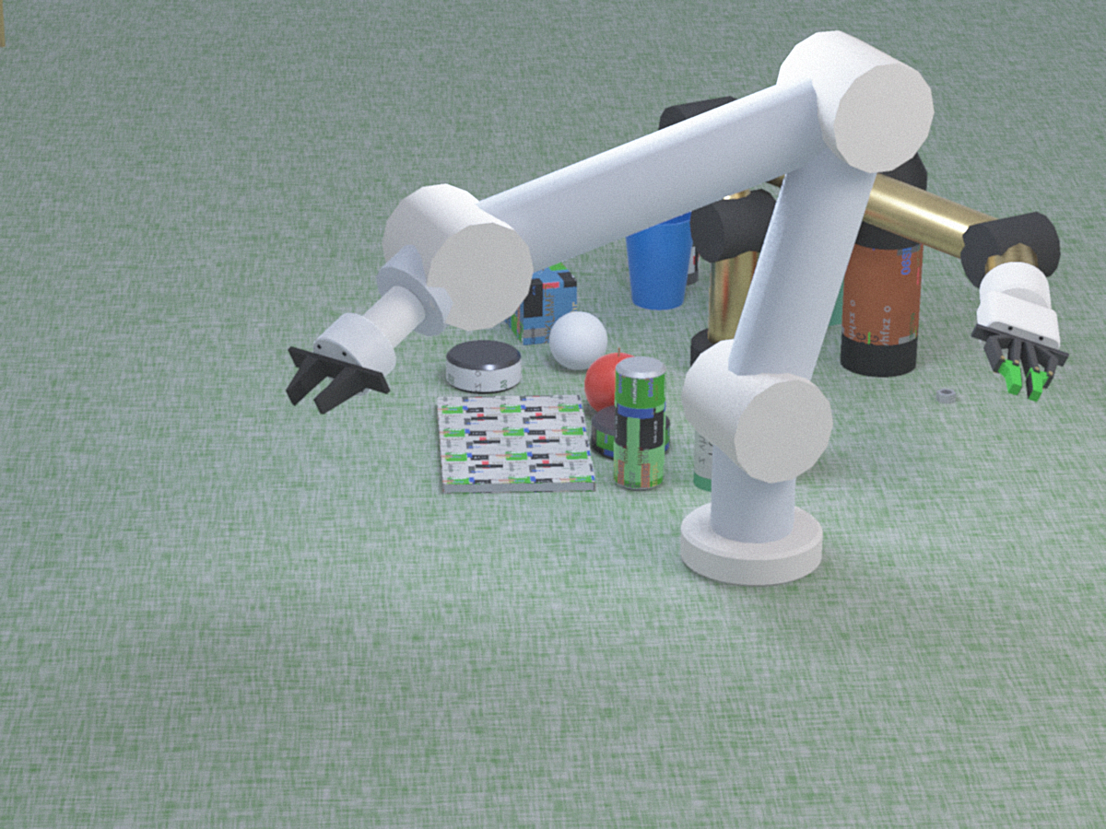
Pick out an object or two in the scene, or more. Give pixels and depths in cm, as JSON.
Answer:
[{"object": "ball", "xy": [578, 340], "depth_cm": 351.9}, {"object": "book", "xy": [514, 445], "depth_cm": 333.2}]

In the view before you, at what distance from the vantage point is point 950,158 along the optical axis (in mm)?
4274

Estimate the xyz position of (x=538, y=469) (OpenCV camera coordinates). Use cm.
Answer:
(-1.5, 5.8, 327.5)

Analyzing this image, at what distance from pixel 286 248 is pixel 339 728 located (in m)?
1.251

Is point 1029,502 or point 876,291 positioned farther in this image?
point 876,291

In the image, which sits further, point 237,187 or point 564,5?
point 564,5

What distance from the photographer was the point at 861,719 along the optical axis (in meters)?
2.804

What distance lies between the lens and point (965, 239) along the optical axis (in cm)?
329.3

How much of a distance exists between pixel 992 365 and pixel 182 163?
148.2 cm

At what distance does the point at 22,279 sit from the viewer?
381.1cm

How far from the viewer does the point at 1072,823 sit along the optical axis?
8.662 feet

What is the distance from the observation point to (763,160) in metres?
2.925

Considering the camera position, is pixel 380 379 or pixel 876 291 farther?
pixel 876 291

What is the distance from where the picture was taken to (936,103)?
4506 millimetres

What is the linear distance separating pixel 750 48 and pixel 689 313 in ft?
3.701

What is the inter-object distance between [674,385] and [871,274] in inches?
10.03

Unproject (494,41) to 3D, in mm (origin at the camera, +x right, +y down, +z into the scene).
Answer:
(-90, -573, 4775)

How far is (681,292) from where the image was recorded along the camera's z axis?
12.271ft
